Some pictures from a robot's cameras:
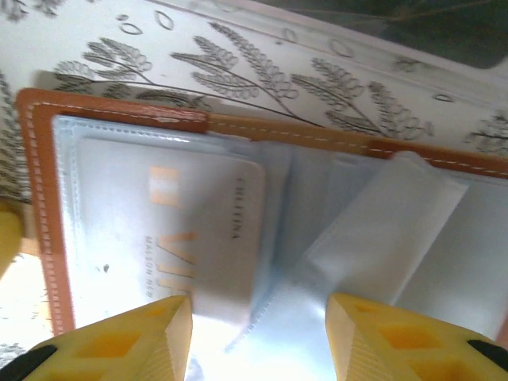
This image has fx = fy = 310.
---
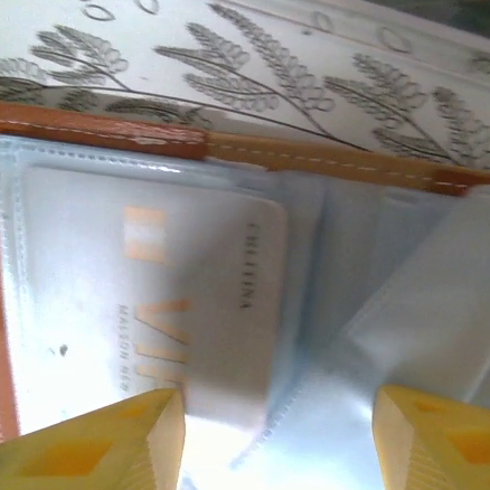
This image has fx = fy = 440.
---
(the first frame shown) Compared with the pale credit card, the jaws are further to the right in the image.
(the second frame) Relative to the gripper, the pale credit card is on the left.
